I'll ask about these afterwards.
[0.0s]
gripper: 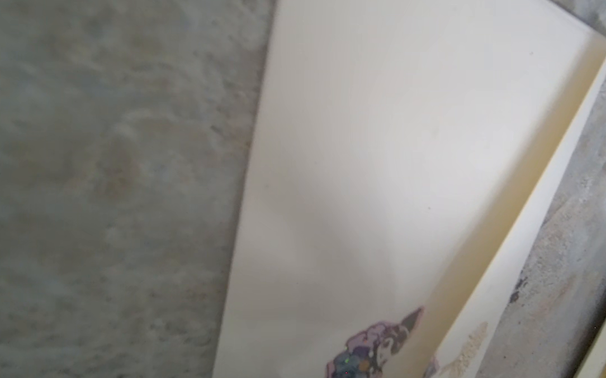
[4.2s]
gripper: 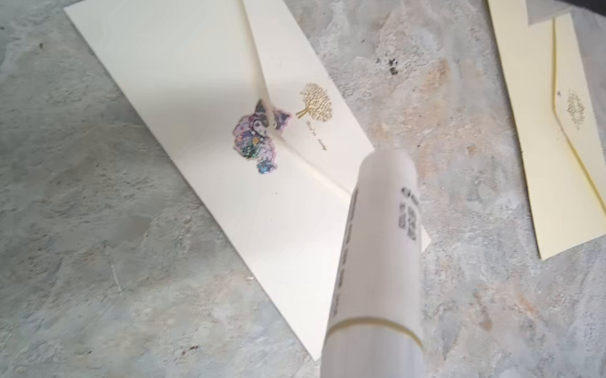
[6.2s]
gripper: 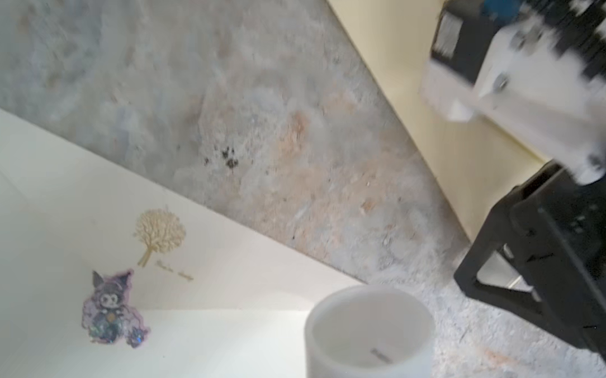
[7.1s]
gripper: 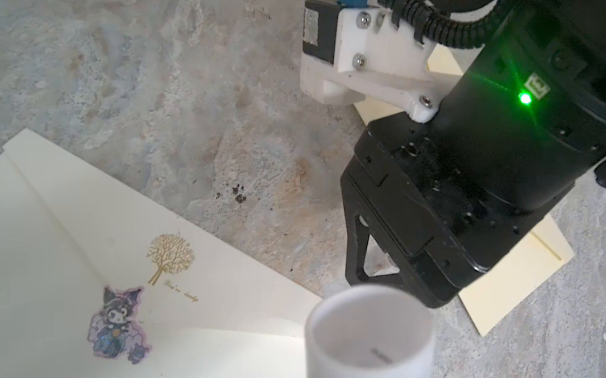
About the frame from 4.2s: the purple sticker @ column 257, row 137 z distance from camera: 23.1 cm
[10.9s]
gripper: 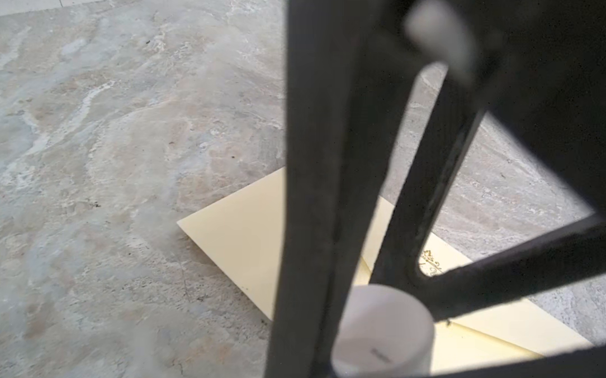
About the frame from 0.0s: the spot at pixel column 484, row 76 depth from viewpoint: 8.8 cm
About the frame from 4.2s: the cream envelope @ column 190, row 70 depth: 22.4 cm
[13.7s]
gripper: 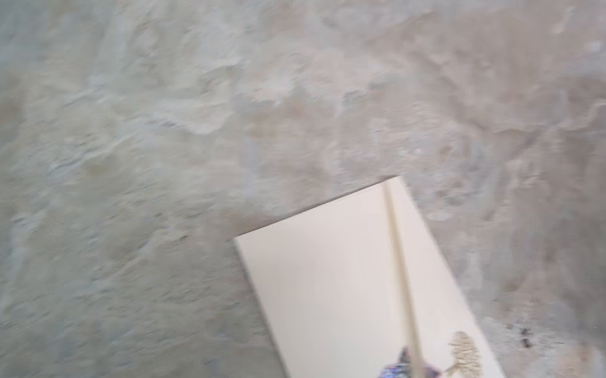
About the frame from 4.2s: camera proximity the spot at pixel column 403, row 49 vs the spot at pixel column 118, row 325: the spot at pixel column 118, row 325
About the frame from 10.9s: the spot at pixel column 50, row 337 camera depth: 17.8 cm
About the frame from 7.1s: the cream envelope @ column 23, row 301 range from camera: 21.2 cm
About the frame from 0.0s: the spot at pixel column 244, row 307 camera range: 8.3 cm
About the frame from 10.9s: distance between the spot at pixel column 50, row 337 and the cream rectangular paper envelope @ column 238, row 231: 9.2 cm
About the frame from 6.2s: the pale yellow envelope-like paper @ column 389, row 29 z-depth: 24.4 cm
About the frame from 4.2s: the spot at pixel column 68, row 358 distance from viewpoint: 19.3 cm
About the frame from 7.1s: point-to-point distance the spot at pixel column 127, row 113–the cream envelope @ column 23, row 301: 11.0 cm
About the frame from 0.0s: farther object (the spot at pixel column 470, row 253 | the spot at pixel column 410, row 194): the spot at pixel column 470, row 253
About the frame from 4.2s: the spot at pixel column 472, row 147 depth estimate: 27.8 cm
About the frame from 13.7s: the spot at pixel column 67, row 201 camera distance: 18.8 cm
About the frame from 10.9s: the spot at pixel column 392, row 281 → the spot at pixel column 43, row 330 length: 16.3 cm
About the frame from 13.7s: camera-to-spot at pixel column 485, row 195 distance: 24.9 cm
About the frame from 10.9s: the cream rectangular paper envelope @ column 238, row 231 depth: 21.9 cm
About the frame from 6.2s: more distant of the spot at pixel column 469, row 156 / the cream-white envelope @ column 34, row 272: the spot at pixel column 469, row 156
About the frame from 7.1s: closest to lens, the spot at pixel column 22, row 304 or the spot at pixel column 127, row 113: the spot at pixel column 22, row 304
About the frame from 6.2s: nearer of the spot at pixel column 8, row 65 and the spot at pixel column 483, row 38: the spot at pixel column 483, row 38
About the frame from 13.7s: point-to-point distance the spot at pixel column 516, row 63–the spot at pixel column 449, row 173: 15.2 cm
